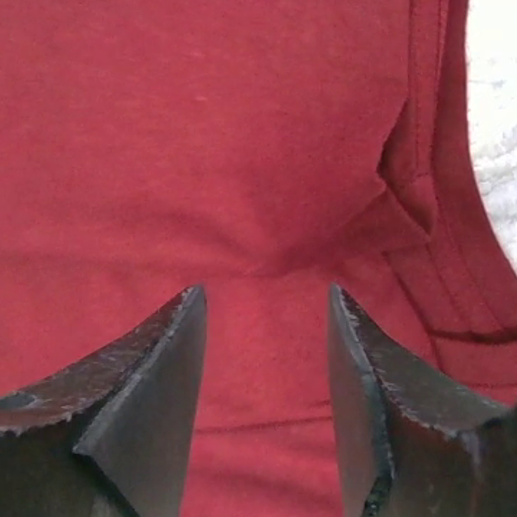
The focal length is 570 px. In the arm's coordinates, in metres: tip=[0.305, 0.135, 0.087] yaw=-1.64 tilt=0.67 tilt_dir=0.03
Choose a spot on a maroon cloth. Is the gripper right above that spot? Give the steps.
Maroon cloth: pixel (95, 105)
Spot straight below the gripper: (287, 244)
Error right in the picture ≈ -0.073 m
Error up in the picture ≈ 0.052 m
Picture right, in the arm's axes = (cos(yaw), sin(yaw)) = (cos(-1.64), sin(-1.64)) = (-0.069, -0.998)
Picture up, in the arm's axes = (-sin(yaw), cos(yaw)) = (0.998, -0.069)
Move = error right × picture right + error up × picture up = -0.073 × (-0.069, -0.998) + 0.052 × (0.998, -0.069) = (0.057, 0.069) m
New position = tip + move = (0.305, 0.135) + (0.057, 0.069) = (0.362, 0.204) m
Distance to move = √(0.057² + 0.069²) = 0.089 m
Lined up (within 0.02 m)? 0.089 ≥ 0.02, so no
